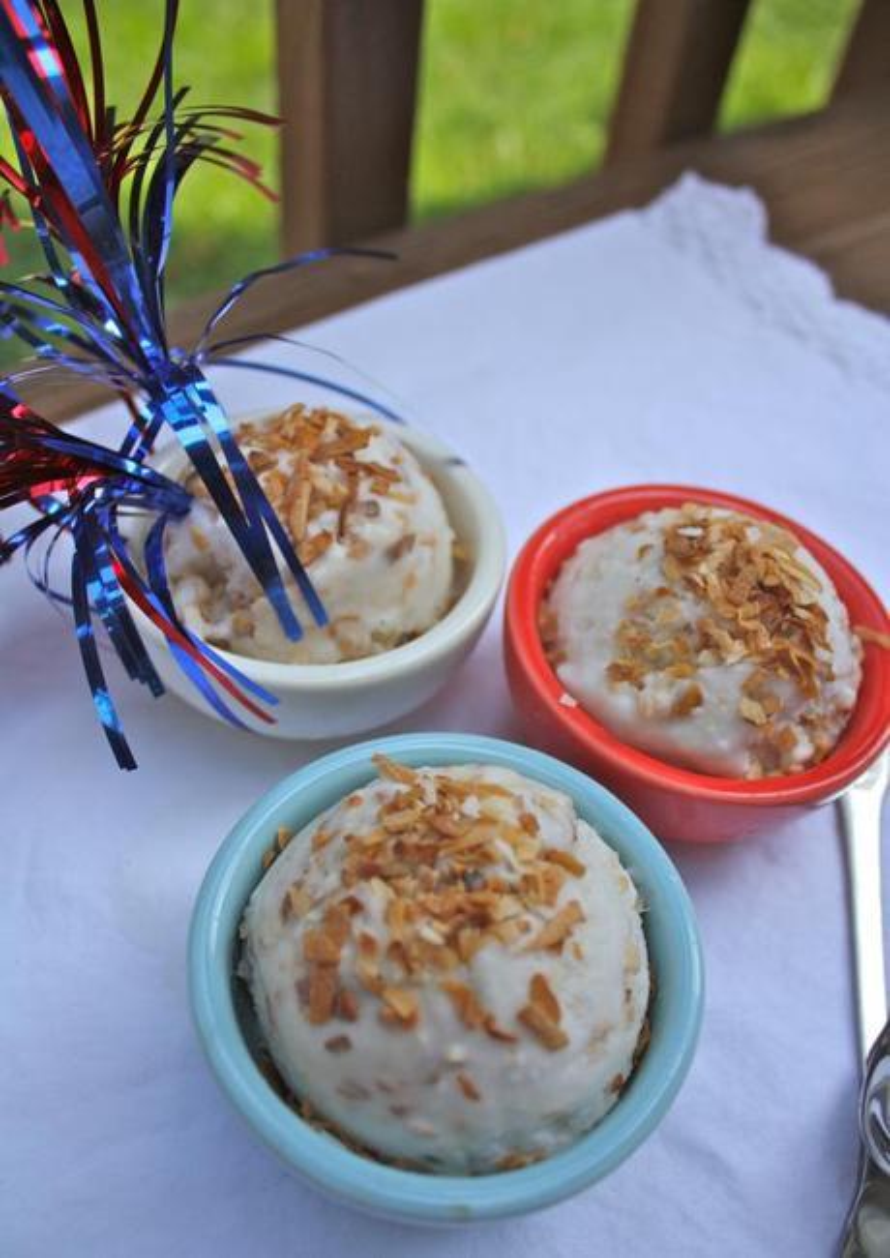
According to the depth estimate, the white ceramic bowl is 363 mm from the camera.
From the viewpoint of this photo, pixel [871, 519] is 463 mm away.
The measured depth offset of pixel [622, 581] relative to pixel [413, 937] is 70 mm.
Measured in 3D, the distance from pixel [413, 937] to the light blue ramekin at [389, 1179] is 40 mm.
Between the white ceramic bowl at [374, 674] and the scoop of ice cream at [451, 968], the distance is 75 mm.
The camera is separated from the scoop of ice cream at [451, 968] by 308 mm.
